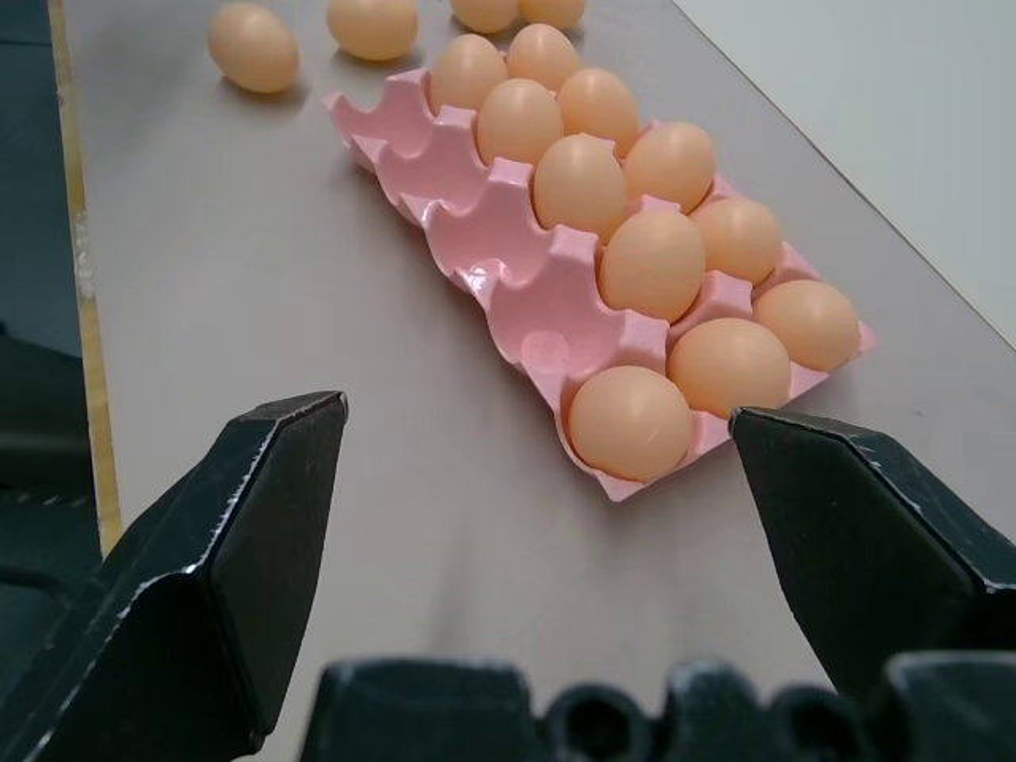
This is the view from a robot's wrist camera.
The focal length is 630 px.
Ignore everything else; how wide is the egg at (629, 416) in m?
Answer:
~0.039 m
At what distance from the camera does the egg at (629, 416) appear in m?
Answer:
~0.196 m
